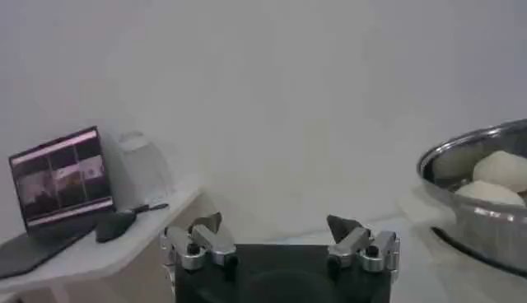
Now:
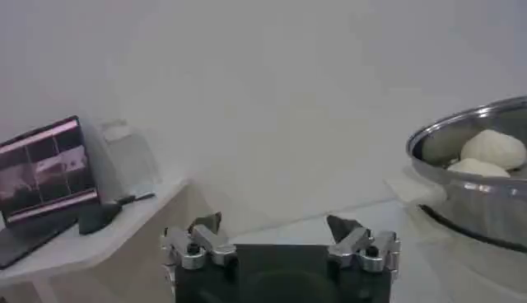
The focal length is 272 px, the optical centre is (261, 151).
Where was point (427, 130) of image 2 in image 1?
[438, 150]
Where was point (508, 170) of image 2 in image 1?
[520, 193]
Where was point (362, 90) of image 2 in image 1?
[374, 106]
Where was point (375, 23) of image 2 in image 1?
[386, 41]
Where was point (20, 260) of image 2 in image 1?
[40, 265]
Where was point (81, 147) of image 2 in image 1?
[99, 156]
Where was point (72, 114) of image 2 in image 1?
[91, 123]
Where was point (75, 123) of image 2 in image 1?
[94, 132]
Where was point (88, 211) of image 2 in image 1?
[104, 218]
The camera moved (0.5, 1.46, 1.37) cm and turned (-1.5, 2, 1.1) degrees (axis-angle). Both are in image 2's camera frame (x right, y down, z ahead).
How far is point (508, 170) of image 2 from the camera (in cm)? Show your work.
In image 1: (520, 193)
Lens distortion: small
With the camera's turn undone = (520, 193) rotated by (1.5, -2, -1.1) degrees = (502, 180)
Shift in y = 180 − 170 = 10 px
Pixels from centre = 180 − 151 = 29 px
Depth = (focal length × move down − pixels from centre × move ahead) ÷ shift = (272 × 1.46 − 29 × 1.37) ÷ 10 = (397.12 − 39.73) ÷ 10 = 357.39 ÷ 10 = 35.7 cm
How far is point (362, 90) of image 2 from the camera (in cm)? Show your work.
In image 1: (374, 106)
Lens distortion: small
With the camera's turn undone = (374, 106) rotated by (1.5, -2, -1.1) degrees = (363, 97)
Shift in y = 97 − 90 = 7 px, too small to triangulate
Depth ≈ 63.5 cm
